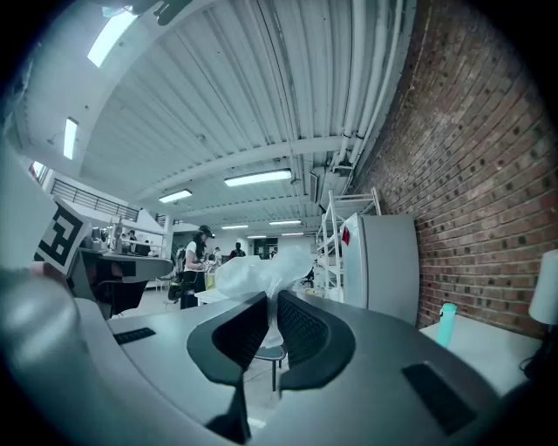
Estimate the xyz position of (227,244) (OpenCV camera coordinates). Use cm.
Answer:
(-175.7, 62.3, 461.8)

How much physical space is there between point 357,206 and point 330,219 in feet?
1.990

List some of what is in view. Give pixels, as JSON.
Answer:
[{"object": "wad", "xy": [261, 272]}]

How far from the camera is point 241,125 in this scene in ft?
4.972

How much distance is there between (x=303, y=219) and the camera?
457.2cm

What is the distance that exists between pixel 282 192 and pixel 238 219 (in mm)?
2093

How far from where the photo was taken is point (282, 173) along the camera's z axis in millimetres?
1998

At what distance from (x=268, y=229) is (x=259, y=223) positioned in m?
0.377

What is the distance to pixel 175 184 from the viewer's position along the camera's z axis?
97.50 inches

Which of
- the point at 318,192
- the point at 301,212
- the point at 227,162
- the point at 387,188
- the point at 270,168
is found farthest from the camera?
the point at 301,212

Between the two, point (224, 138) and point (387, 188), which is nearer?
point (387, 188)

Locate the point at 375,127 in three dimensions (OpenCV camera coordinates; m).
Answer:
(1.179, -1.189, 1.127)

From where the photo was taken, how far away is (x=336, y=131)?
62.05 inches

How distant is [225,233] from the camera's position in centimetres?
470.8

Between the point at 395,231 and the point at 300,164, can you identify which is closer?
the point at 395,231

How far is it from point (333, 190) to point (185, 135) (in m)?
2.858

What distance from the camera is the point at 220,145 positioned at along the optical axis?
182.2 cm

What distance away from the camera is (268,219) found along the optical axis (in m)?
4.653
